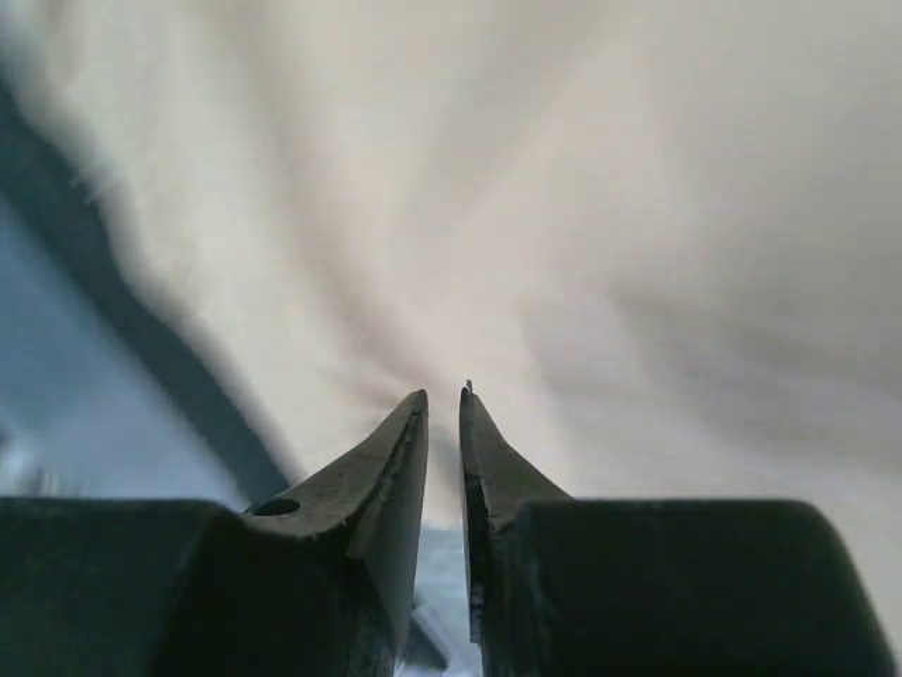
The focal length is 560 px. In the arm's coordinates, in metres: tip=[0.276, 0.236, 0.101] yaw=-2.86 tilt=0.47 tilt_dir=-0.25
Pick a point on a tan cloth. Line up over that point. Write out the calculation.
Tan cloth: pixel (612, 212)
Where the gripper would land: (541, 259)
Error right in the image: about 0.024 m
Error up in the image: about 0.024 m
Image right, in the arm's axes = (cos(yaw), sin(yaw)) = (cos(-2.86), sin(-2.86)) = (-0.961, -0.278)
Image up, in the arm's axes = (-sin(yaw), cos(yaw)) = (0.278, -0.961)
Move = error right * image right + error up * image up = 0.024 * (-0.961, -0.278) + 0.024 * (0.278, -0.961) = (-0.016, -0.030) m
Target = tip + move = (0.276, 0.236) + (-0.016, -0.030) = (0.260, 0.206) m
Length of the move = sqrt((-0.016)^2 + (-0.030)^2) = 0.034 m
Lined up before the move (within 0.02 m)? 0.034 >= 0.02, so no
